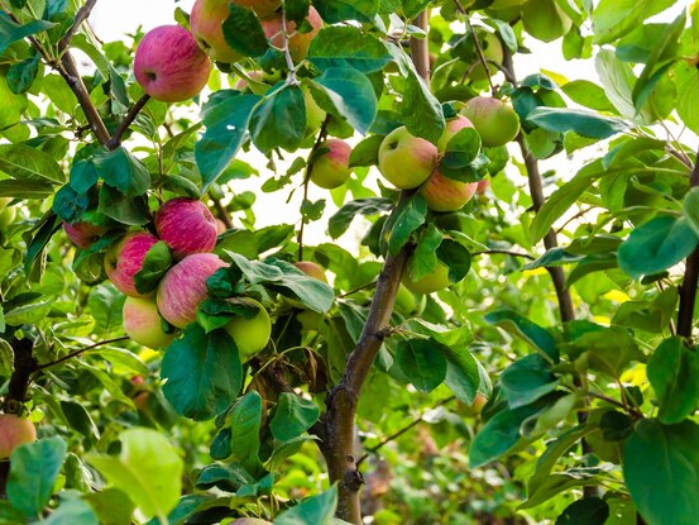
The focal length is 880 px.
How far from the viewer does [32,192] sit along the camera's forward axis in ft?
3.69

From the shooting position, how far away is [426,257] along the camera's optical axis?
3.51 ft

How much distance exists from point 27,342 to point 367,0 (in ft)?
2.79

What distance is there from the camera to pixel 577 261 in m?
0.92

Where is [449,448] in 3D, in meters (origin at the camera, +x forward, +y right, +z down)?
(5.35, 0.60, 1.12)

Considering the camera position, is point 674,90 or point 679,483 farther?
point 674,90

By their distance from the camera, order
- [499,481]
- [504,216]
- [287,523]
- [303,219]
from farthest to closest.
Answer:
[499,481] > [504,216] > [303,219] > [287,523]

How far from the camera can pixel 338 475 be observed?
1.10 m

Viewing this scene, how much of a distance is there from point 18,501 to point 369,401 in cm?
105

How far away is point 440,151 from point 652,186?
339mm

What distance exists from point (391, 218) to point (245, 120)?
42cm

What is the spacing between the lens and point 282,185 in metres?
1.39

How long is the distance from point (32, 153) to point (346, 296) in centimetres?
53

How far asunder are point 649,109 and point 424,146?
11.9 inches

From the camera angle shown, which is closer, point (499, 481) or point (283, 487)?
point (283, 487)

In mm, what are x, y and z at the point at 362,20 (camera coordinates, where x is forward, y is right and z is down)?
(826, 12, -225)

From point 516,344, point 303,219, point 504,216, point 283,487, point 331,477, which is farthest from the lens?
point 283,487

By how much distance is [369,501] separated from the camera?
507 cm

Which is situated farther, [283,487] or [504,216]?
[283,487]

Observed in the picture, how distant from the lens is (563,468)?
1669mm

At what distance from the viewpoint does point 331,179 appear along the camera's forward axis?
4.47 ft

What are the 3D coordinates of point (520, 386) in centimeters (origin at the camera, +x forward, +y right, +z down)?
(72, 14, 10)

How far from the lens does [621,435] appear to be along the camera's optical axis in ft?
2.60
